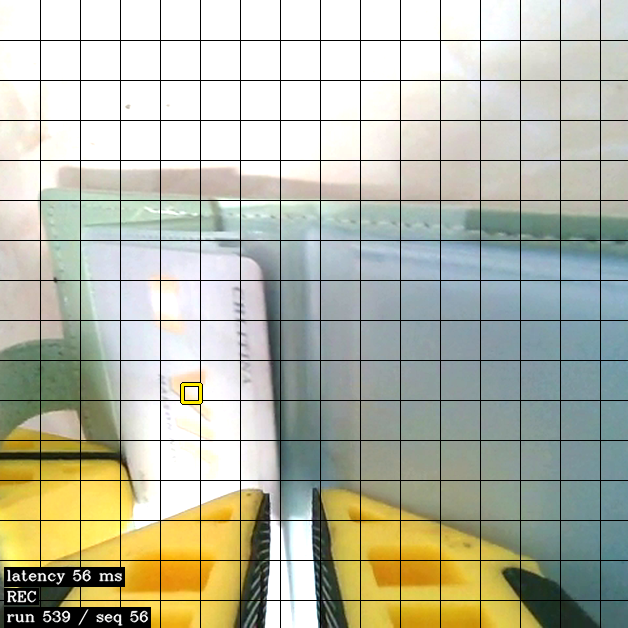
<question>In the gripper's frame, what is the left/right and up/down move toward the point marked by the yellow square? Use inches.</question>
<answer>left by 0.8 and up by 0.5</answer>
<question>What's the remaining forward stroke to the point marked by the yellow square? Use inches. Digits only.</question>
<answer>0.8</answer>
